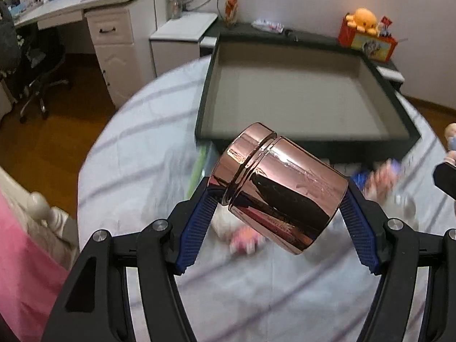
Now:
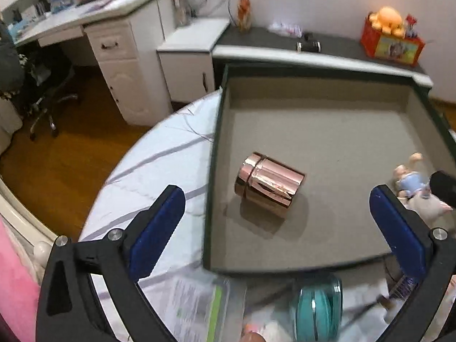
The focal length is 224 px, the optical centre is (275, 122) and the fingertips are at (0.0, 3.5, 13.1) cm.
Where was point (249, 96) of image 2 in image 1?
[237, 59]
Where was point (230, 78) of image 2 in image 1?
[220, 43]
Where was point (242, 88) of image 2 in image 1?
[230, 52]
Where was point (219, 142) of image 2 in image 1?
[207, 94]
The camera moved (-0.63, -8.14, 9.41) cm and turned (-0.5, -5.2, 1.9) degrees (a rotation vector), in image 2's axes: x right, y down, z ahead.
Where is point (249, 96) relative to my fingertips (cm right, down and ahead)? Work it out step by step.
Same point in image 1: (237, 59)
Lens distortion: too large to triangulate
Depth by eye ≈ 30.0 cm
Right of the camera = (x - centre x) × depth / focal length = (249 - 275) × 30.0 / 224 = -3.5 cm
Down from the camera = (y - centre y) × depth / focal length = (96 - 122) × 30.0 / 224 = -3.5 cm
From the fingertips = (right, down, depth) - fingertips = (-3.5, -3.5, 30.0) - (0.0, 3.5, 13.1) = (-3.5, -7.0, 16.9) cm
If I closed now, would that point be between the fingertips? no
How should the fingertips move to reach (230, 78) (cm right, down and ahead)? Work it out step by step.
Same point in image 1: (220, 43)
Lens distortion: too large to triangulate
Depth by eye ≈ 27.9 cm
Right of the camera ≈ -5.8 cm
Down from the camera ≈ -5.7 cm
From the fingertips = (right, down, depth) - fingertips = (-5.8, -5.7, 27.9) - (0.0, 3.5, 13.1) = (-5.8, -9.2, 14.8) cm
If I closed now, would that point be between the fingertips? no
